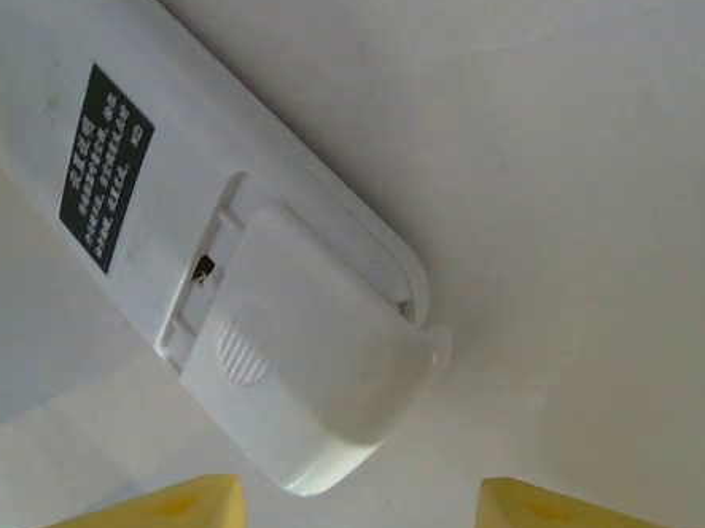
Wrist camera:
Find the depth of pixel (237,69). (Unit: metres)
0.11 m.
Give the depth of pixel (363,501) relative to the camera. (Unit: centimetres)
13 cm.
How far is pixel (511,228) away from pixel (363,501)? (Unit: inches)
3 in.
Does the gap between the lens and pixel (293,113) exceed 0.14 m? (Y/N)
N.
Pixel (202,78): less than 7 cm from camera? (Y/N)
N.
